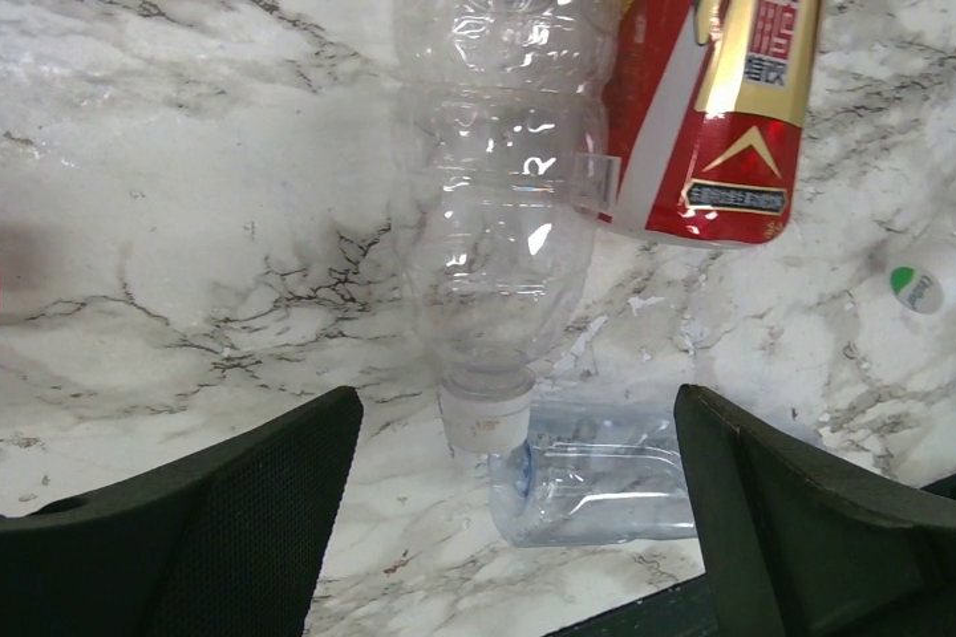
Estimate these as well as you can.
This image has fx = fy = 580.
the red-and-gold bottle left/right from fingers: Right: 56 millimetres
forward TCP travel left to the red-and-gold bottle: 67 millimetres
